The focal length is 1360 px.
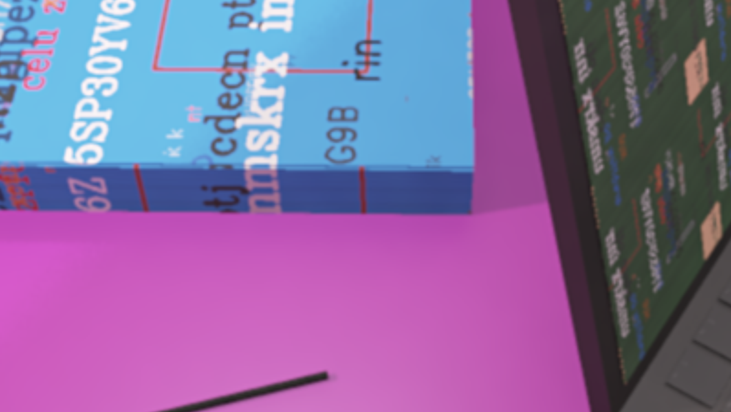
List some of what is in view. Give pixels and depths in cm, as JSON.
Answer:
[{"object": "book", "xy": [176, 55], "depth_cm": 50.1}]

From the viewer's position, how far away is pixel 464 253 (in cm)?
47.5

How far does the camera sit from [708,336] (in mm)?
436

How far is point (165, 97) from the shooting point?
48.8 cm

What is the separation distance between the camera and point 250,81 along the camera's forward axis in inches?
19.39
